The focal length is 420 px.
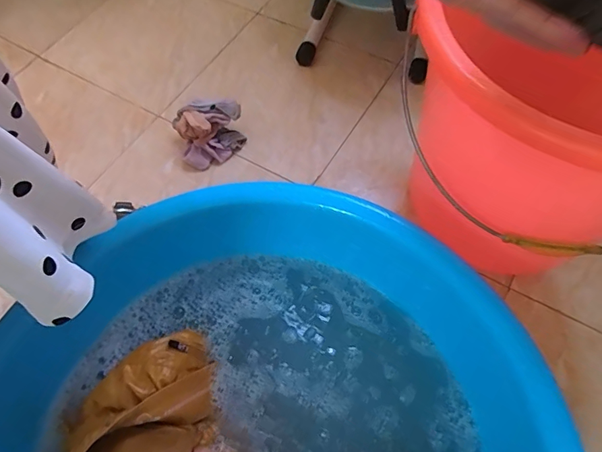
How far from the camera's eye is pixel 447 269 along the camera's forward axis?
380 mm

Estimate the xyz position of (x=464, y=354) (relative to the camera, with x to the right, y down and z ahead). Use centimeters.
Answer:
(15.8, 12.4, 40.9)

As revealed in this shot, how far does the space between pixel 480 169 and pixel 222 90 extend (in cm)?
48.5

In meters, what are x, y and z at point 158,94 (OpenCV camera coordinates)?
(-0.248, -0.228, 0.734)

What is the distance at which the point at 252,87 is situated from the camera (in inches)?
28.92

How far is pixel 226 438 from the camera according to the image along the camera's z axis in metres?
0.406

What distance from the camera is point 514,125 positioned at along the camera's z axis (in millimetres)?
298

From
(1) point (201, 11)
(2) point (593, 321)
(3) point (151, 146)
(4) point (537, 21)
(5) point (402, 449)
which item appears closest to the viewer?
(4) point (537, 21)

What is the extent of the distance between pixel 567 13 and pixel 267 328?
0.366 meters

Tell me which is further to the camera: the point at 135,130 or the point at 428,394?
the point at 135,130

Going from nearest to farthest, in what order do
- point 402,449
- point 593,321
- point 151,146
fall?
point 402,449
point 593,321
point 151,146

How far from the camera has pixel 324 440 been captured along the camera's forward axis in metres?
0.402

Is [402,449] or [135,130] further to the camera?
[135,130]

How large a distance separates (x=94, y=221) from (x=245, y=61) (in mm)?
521

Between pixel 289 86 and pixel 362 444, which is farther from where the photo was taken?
pixel 289 86

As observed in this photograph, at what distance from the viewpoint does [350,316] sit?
18.04 inches

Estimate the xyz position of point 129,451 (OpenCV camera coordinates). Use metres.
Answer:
(-0.155, 0.203, 0.381)

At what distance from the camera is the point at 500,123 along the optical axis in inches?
12.01

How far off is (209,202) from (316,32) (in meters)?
0.504

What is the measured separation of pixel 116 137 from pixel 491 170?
1.893 ft

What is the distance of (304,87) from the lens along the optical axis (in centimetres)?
74.2

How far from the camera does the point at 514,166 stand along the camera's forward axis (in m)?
0.371

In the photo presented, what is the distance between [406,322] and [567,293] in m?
0.238
